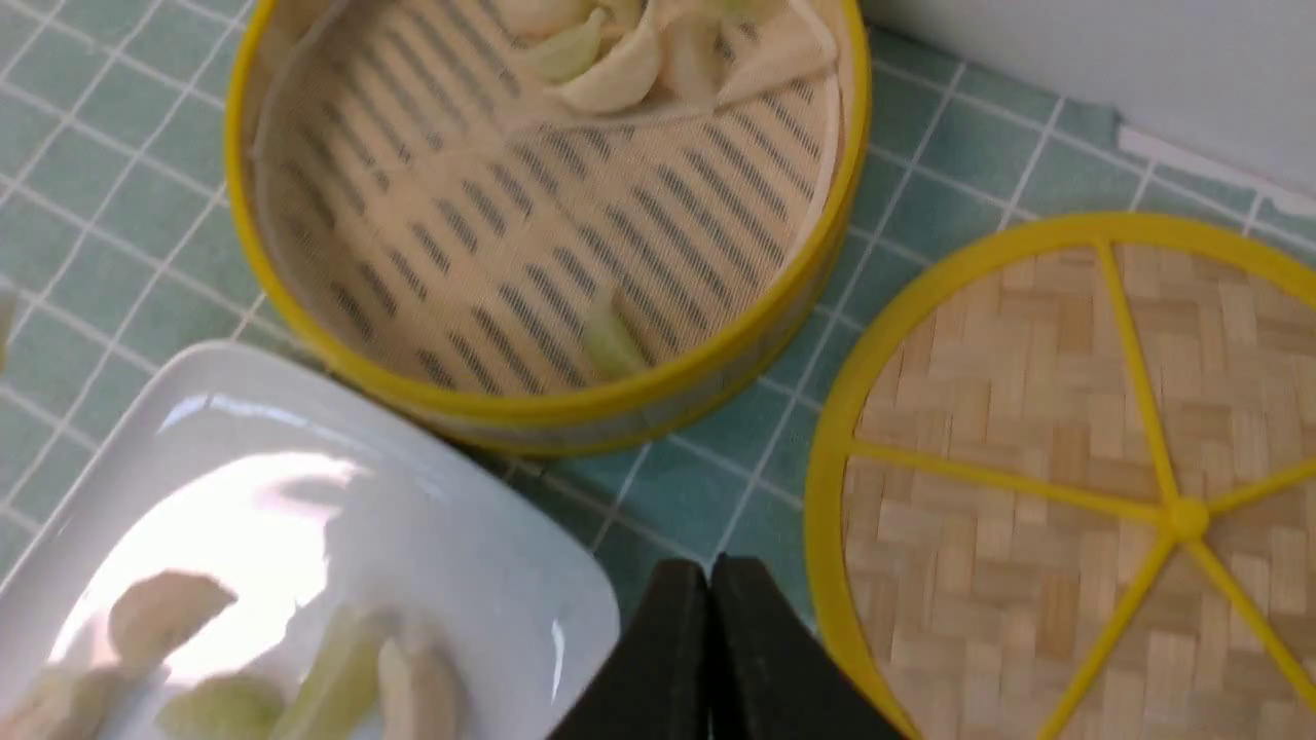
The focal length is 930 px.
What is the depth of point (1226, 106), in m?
0.38
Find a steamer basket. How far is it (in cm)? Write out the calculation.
Pixel: (417, 279)
Endpoints: (238, 227), (845, 227)
Size in pixels = 845 − 238 = 607 px
True size ≈ 23.4 cm
Distance from the camera = focal length × true size / size in pixels = 930 × 23.4 / 607 = 35.9 cm
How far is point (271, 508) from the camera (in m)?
0.40
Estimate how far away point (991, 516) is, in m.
0.35
